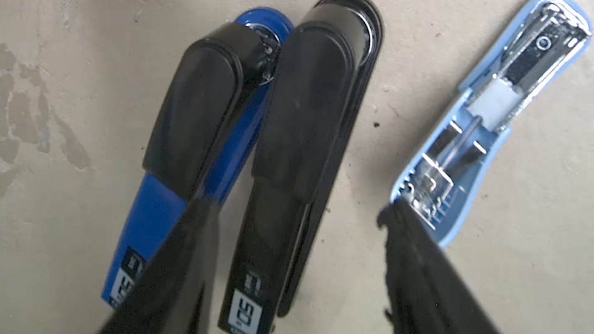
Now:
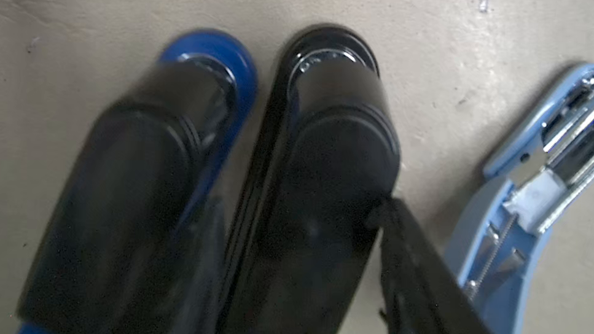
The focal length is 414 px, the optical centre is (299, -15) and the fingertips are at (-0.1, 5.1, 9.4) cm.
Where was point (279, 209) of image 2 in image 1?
[278, 93]
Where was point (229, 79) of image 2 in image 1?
[273, 39]
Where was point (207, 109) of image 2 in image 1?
[252, 51]
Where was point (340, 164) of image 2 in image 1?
[309, 62]
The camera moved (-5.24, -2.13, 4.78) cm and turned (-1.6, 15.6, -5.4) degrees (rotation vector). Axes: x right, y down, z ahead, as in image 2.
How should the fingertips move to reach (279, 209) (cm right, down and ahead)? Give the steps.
In image 1: (278, 93)
Lens distortion: small
Without the rotation = (278, 93) rotated by (1.6, -15.6, 5.4) degrees = (151, 78)
Parallax in y = 78 - 209 = -131 px
Pixels from centre = 78 - (-15) = 93 px
Depth = (focal length * move down - pixels from centre * move ahead) / parallax = (414 * (-2.13) - 93 * 4.78) / (-131) = (-881.82 - 444.54) / (-131) = -1326.36 / (-131) = 10.1 cm
Right of the camera: about -0.5 cm
Down from the camera: about 5.1 cm
From the fingertips = (right, down, depth) - fingertips = (-0.5, 5.1, 10.1) - (-0.1, 5.1, 9.4) = (-0.4, 0.0, 0.7) cm
Is that point where the fingertips would close? maybe
